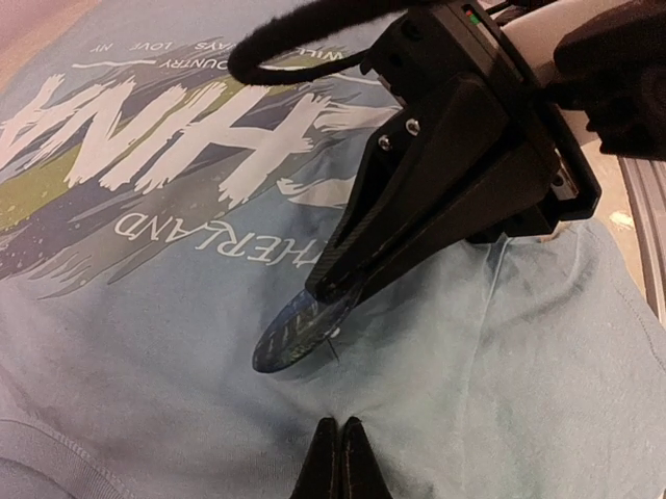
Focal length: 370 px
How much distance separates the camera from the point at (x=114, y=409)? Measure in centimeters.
Approx. 12.0 centimeters
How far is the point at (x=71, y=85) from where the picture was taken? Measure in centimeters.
Approx. 23.4 centimeters
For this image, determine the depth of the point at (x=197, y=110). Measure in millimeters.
Approx. 218 millimeters
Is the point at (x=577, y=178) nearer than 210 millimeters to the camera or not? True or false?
True
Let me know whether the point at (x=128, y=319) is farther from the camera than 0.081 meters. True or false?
True
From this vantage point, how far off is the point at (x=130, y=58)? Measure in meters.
Approx. 0.255 meters
